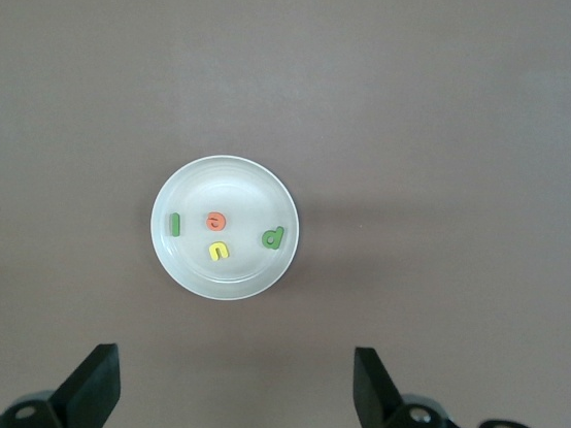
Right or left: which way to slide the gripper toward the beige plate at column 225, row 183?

Left

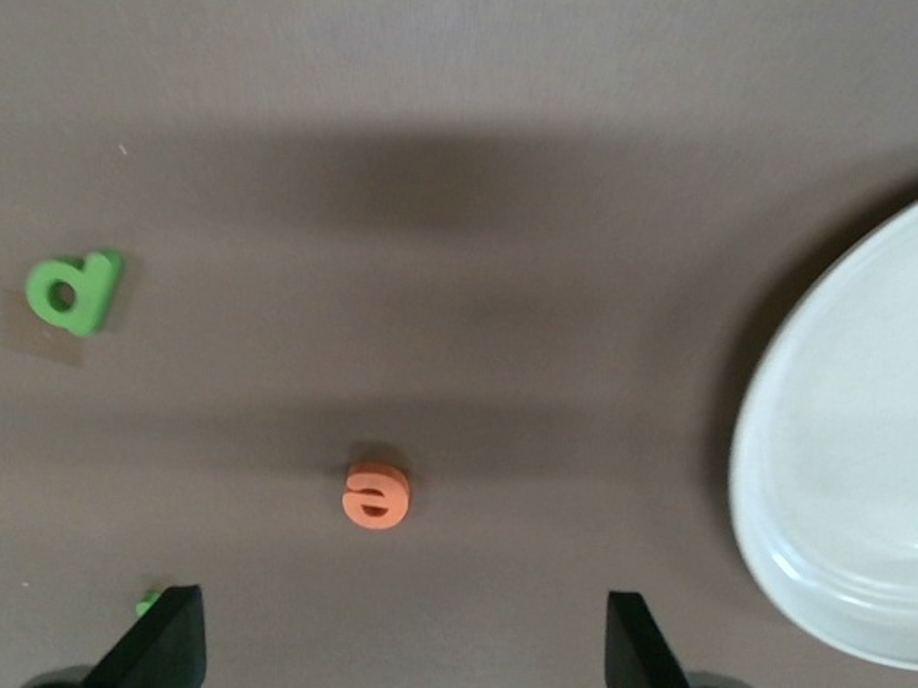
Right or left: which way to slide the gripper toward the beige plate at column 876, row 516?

Right

